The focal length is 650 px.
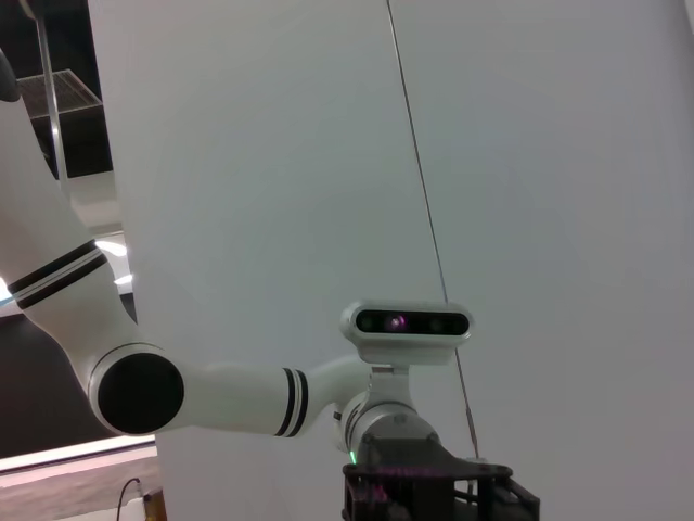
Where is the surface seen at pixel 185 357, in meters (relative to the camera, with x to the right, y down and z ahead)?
(-0.204, 0.115, 0.800)

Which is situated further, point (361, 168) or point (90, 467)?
point (90, 467)

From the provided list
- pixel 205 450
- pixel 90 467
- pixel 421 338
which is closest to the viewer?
pixel 421 338

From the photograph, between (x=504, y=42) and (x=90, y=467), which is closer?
(x=504, y=42)

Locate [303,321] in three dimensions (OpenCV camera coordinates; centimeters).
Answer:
(-6.3, 7.3, 80.7)

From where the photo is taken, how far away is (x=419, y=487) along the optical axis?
38.3 centimetres

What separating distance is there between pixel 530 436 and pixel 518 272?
200mm

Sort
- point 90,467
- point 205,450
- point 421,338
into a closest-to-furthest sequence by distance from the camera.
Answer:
point 421,338 → point 205,450 → point 90,467

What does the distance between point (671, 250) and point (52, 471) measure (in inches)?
186.47

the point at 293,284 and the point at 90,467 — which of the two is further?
the point at 90,467

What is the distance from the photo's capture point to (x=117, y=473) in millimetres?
4415

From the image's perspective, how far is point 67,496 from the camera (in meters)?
4.101

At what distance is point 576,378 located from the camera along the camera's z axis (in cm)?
81.3

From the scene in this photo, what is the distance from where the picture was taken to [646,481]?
2.636 feet

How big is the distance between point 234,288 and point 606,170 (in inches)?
19.34

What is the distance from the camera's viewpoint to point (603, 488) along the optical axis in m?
0.802

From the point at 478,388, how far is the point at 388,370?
0.321 m

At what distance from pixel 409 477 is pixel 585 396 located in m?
0.498

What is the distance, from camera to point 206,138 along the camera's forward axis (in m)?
0.832

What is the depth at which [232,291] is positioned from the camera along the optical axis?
810 millimetres

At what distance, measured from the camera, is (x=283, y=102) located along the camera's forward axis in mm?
837

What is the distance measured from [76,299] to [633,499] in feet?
2.243

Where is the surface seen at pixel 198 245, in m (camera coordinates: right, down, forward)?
(-0.193, -0.021, 0.816)
